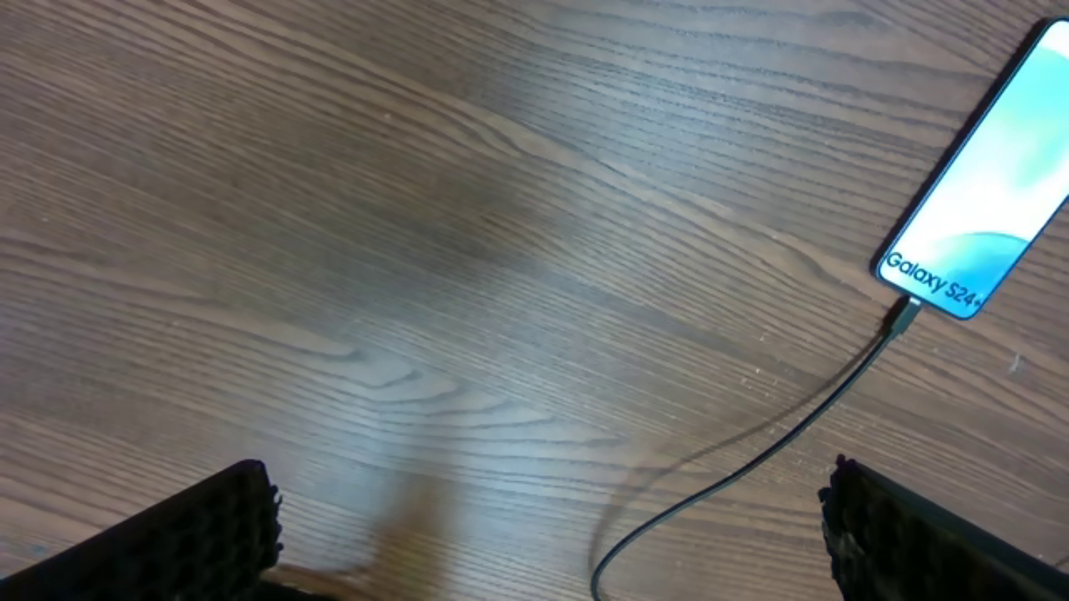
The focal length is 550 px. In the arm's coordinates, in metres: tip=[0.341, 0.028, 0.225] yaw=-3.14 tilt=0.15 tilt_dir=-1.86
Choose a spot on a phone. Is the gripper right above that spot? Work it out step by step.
Phone: at (993, 197)
Where the gripper would land: (516, 236)
Offset right in the picture ≈ 0.273 m
Offset up in the picture ≈ 0.028 m
Picture right, in the arm's axes = (cos(yaw), sin(yaw)) = (cos(-3.14), sin(-3.14)) = (-1.000, -0.002)
Picture up, in the arm's axes = (-sin(yaw), cos(yaw)) = (0.002, -1.000)
Move = offset right × picture right + offset up × picture up = 0.273 × (-1.000, -0.002) + 0.028 × (0.002, -1.000) = (-0.273, -0.029) m
New position = tip + move = (0.341, 0.028) + (-0.273, -0.029) = (0.068, -0.001) m
Length of the move = √((-0.273)² + (-0.029)²) = 0.275 m
Lined up (within 0.02 m)? 0.275 ≥ 0.02, so no
